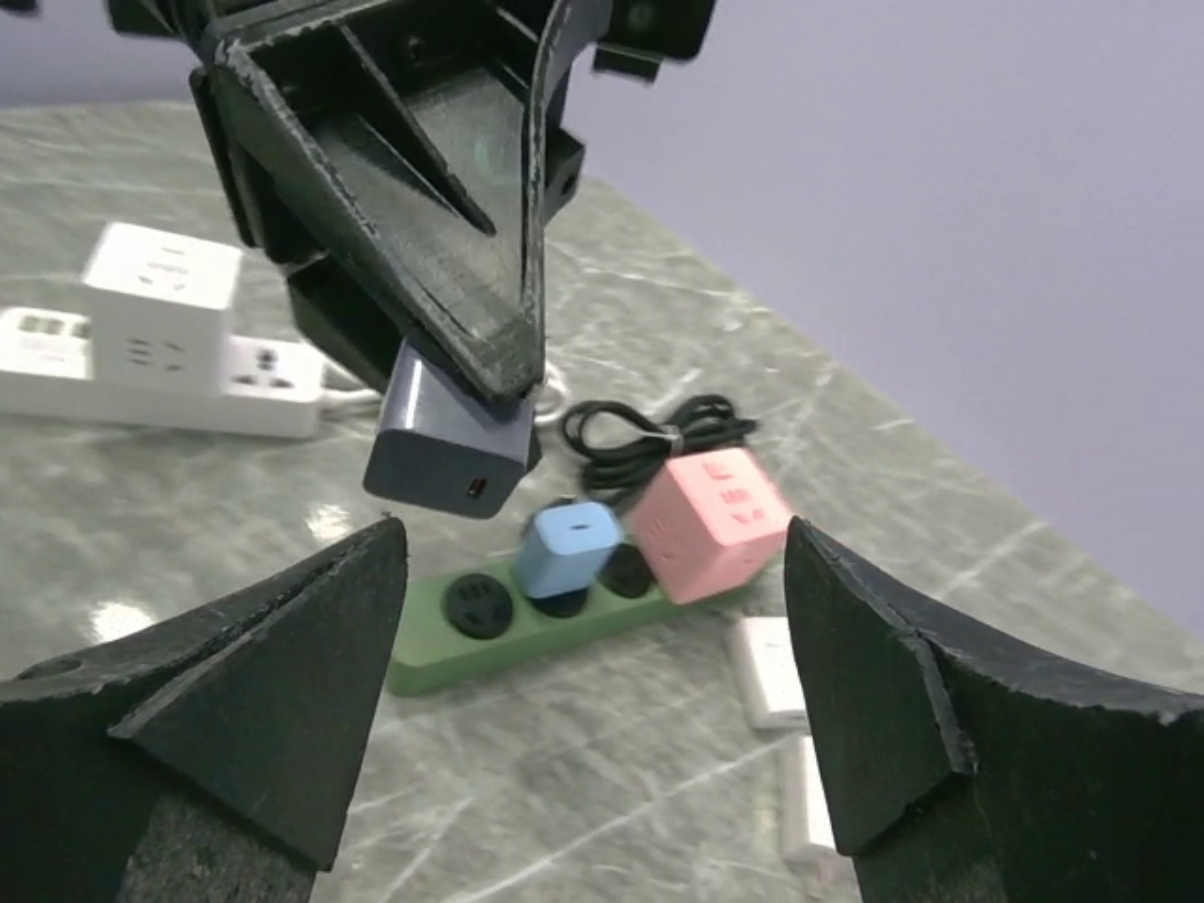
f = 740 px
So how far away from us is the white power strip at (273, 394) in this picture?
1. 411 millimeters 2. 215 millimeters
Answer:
1
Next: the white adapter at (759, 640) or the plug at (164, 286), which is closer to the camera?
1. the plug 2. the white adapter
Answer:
1
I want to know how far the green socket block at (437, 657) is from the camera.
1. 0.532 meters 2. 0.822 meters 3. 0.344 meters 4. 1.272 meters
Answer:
3
